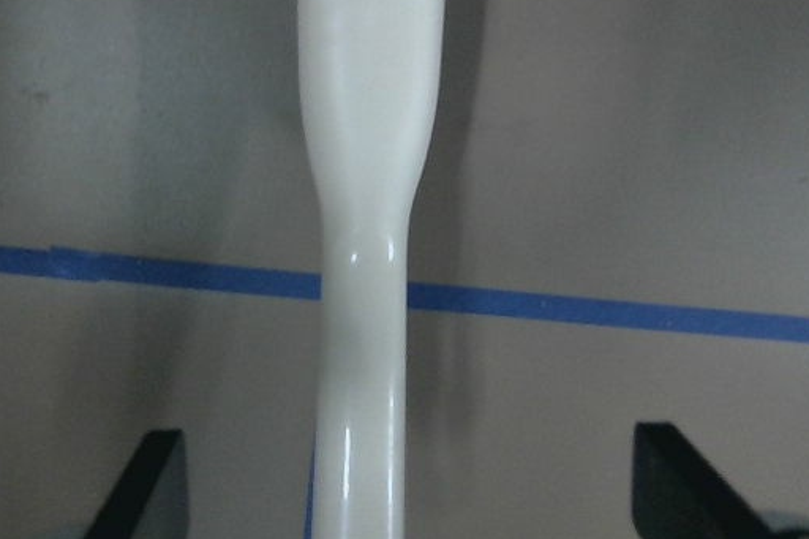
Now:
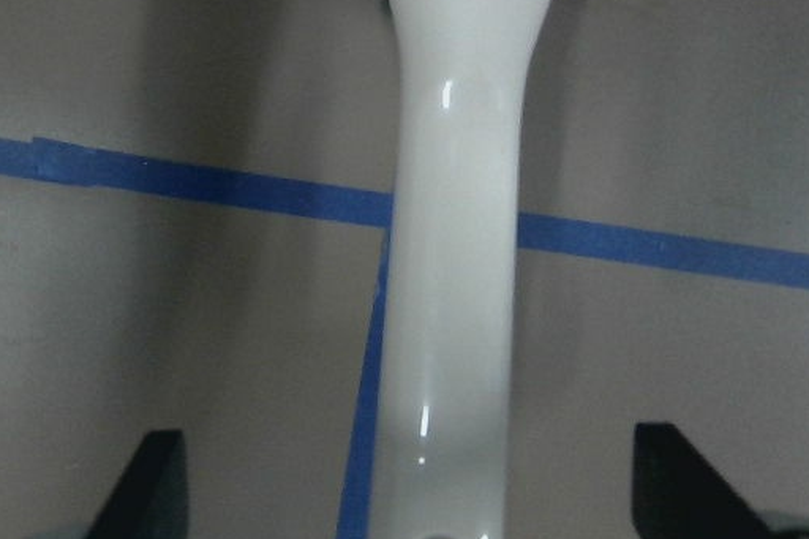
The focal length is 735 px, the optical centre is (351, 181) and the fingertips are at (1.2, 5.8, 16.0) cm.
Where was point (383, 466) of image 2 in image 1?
[319, 493]
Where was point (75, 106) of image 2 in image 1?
[81, 221]
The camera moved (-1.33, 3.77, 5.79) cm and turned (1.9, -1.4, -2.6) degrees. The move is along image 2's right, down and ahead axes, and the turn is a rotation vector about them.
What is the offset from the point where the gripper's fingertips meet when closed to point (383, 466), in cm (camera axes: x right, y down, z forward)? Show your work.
Match in image 1: (319, 493)
Lens distortion: small
Corrected for the turn = (319, 493) rotated by (-1.9, 1.4, 2.6) degrees = (322, 520)
Shift in x = 322 - 383 = -61 px
Pixels from centre = 322 - 351 = -29 px
Depth = (focal length * move right - pixels from centre * move ahead) / shift = (735 * (-1.33) - (-29) * 5.79) / (-61) = (-977.55 - (-167.91)) / (-61) = -809.64 / (-61) = 13.3 cm
Right of the camera = (x - centre x) * depth / focal length = (383 - 351) * 13.3 / 735 = 0.6 cm
Down from the camera = (y - centre y) * depth / focal length = (466 - 181) * 13.3 / 735 = 5.2 cm
From the fingertips = (right, down, depth) - fingertips = (0.6, 5.2, 13.3) - (1.2, 5.8, 16.0) = (-0.6, -0.6, -2.7) cm
Between the fingers? maybe
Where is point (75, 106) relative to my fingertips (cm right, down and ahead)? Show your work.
Match in image 1: (81, 221)
Lens distortion: small
Corrected for the turn = (81, 221) rotated by (-1.9, 1.4, 2.6) degrees = (99, 233)
Shift in y = 233 - 106 = 127 px
Pixels from centre = 233 - 181 = 52 px
Depth = (focal length * move down - pixels from centre * move ahead) / shift = (735 * 3.77 - 52 * 5.79) / 127 = (2770.95 - 301.08) / 127 = 2469.87 / 127 = 19.4 cm
Right of the camera = (x - centre x) * depth / focal length = (75 - 351) * 19.4 / 735 = -7.3 cm
Down from the camera = (y - centre y) * depth / focal length = (106 - 181) * 19.4 / 735 = -2.0 cm
From the fingertips = (right, down, depth) - fingertips = (-7.3, -2.0, 19.4) - (1.2, 5.8, 16.0) = (-8.5, -7.8, 3.4) cm
Between the fingers? no
